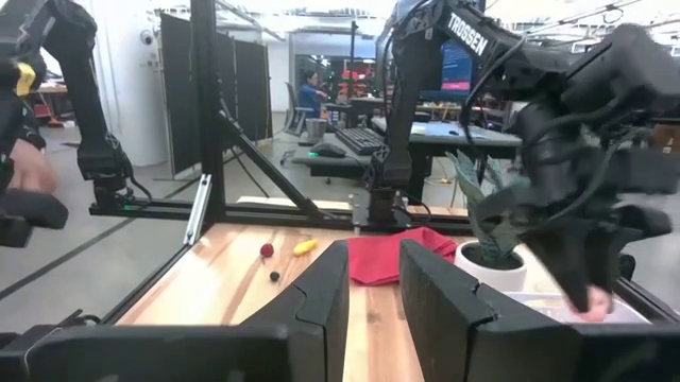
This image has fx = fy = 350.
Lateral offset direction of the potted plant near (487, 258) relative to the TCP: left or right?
The lateral correction needed for the potted plant near (487, 258) is to the right.
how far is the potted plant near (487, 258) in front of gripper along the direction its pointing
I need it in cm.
Along the gripper's pointing direction, the potted plant near (487, 258) lies ahead of the fingertips by 33.8 cm.
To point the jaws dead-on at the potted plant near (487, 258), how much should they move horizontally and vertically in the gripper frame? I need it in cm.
The sideways and vertical offset from the gripper's axis to the potted plant near (487, 258) is 20.0 cm to the right and 20.8 cm down.
